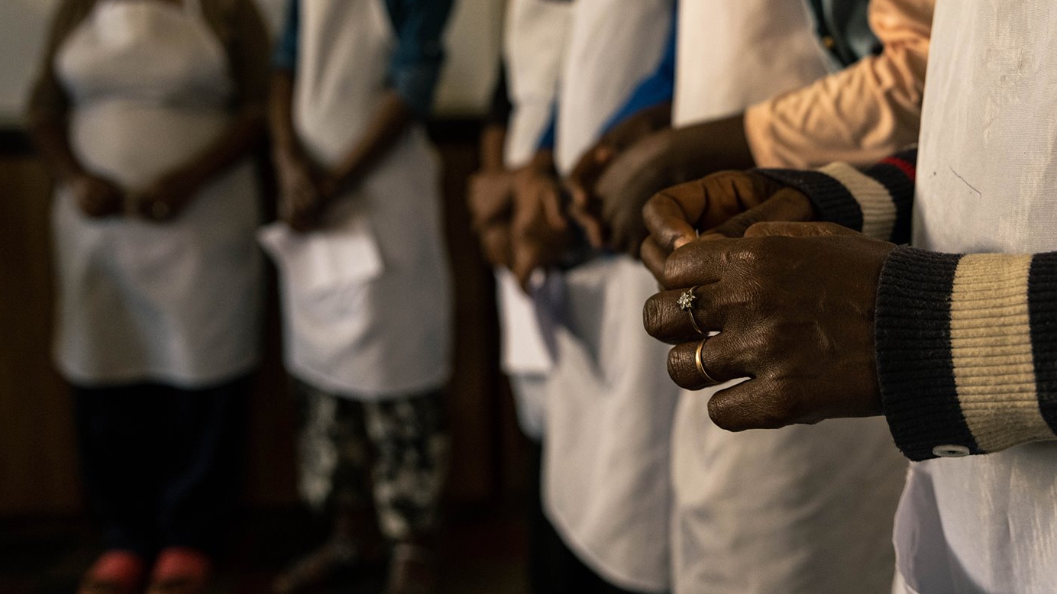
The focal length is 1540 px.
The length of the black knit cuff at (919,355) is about twelve centimetres.
